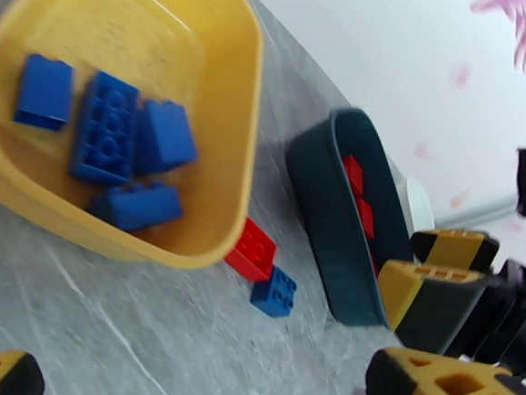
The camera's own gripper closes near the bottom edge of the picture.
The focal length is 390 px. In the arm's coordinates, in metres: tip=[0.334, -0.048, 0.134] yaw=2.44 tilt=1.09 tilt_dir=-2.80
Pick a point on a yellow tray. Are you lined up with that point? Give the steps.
Yellow tray: pixel (130, 3)
Spot straight below the gripper: (40, 346)
Offset right in the image ≈ 0.026 m
Offset up in the image ≈ 0.263 m
Image right, in the arm's axes = (cos(yaw), sin(yaw)) = (cos(2.44), sin(2.44)) = (-0.764, 0.645)
Image up, in the arm's axes = (-sin(yaw), cos(yaw)) = (-0.645, -0.764)
Move = offset right × image right + offset up × image up = 0.026 × (-0.764, 0.645) + 0.263 × (-0.645, -0.764) = (-0.189, -0.184) m
Goal = tip + move = (0.334, -0.048) + (-0.189, -0.184) = (0.145, -0.232) m
Length of the move = √((-0.189)² + (-0.184)²) = 0.264 m
Lined up (within 0.02 m)? 0.264 ≥ 0.02, so no
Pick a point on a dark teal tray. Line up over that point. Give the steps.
Dark teal tray: pixel (314, 154)
Spot straight below the gripper: (40, 346)
Offset right in the image ≈ 0.224 m
Offset up in the image ≈ 0.178 m
Image right, in the arm's axes = (cos(yaw), sin(yaw)) = (cos(2.44), sin(2.44)) = (-0.764, 0.645)
Image up, in the arm's axes = (-sin(yaw), cos(yaw)) = (-0.645, -0.764)
Move = offset right × image right + offset up × image up = 0.224 × (-0.764, 0.645) + 0.178 × (-0.645, -0.764) = (-0.286, 0.008) m
Goal = tip + move = (0.334, -0.048) + (-0.286, 0.008) = (0.048, -0.040) m
Length of the move = √((-0.286)² + 0.008²) = 0.286 m
Lined up to begin with (within 0.02 m)? 0.286 ≥ 0.02, so no
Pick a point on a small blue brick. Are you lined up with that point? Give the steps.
Small blue brick: pixel (46, 90)
Spot straight below the gripper: (40, 346)
Offset right in the image ≈ -0.024 m
Offset up in the image ≈ 0.138 m
Image right, in the arm's axes = (cos(yaw), sin(yaw)) = (cos(2.44), sin(2.44)) = (-0.764, 0.645)
Image up, in the arm's axes = (-sin(yaw), cos(yaw)) = (-0.645, -0.764)
Move = offset right × image right + offset up × image up = -0.024 × (-0.764, 0.645) + 0.138 × (-0.645, -0.764) = (-0.071, -0.121) m
Goal = tip + move = (0.334, -0.048) + (-0.071, -0.121) = (0.263, -0.169) m
Length of the move = √((-0.071)² + (-0.121)²) = 0.140 m
Lined up (within 0.02 m)? 0.140 ≥ 0.02, so no
